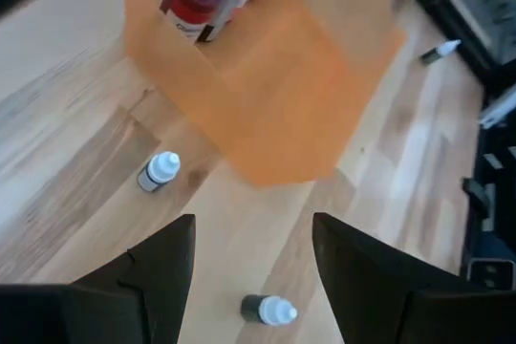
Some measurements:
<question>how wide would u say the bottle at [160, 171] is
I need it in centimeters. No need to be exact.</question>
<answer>Side to side, the width of the bottle at [160, 171] is about 2 cm.</answer>
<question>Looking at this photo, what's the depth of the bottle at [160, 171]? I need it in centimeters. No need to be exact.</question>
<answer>From where the picture was taken, the bottle at [160, 171] is about 19 cm away.</answer>
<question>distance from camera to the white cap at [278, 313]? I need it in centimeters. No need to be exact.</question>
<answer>Along the camera's viewing axis, the white cap at [278, 313] is 20 cm out.</answer>
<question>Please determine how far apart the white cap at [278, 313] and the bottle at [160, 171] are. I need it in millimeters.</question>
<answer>Measured point to point, the white cap at [278, 313] and the bottle at [160, 171] are 117 mm apart.</answer>
